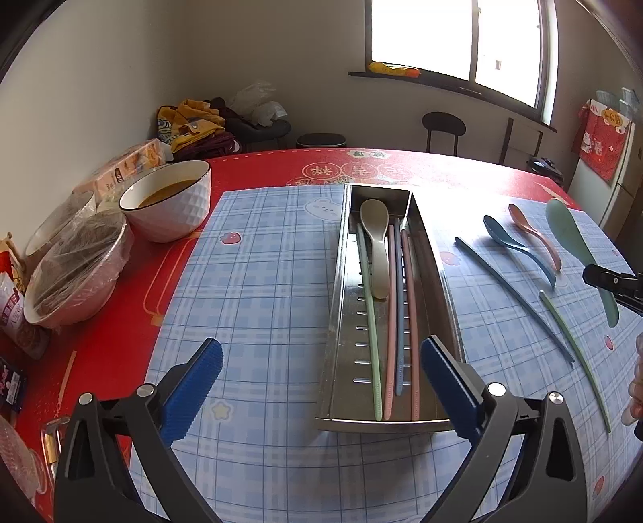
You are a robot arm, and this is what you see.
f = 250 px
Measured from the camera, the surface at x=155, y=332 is 200 millimetres away.
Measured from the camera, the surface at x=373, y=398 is 161 millimetres away.
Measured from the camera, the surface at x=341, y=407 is 157 millimetres away.
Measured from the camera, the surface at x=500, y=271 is 247 millimetres away.
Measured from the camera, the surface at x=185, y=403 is 69 millimetres away.
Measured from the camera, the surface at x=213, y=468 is 119 millimetres away.
